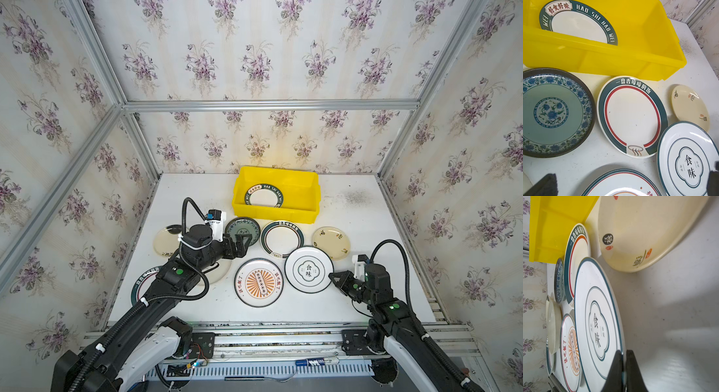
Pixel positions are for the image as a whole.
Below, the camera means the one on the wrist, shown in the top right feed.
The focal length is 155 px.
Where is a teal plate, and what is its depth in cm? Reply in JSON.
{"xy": [544, 112], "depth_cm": 26.4}
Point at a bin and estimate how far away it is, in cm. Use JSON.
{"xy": [594, 58], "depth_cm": 29.5}
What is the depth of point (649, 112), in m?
0.380
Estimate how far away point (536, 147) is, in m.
0.232
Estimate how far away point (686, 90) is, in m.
0.501
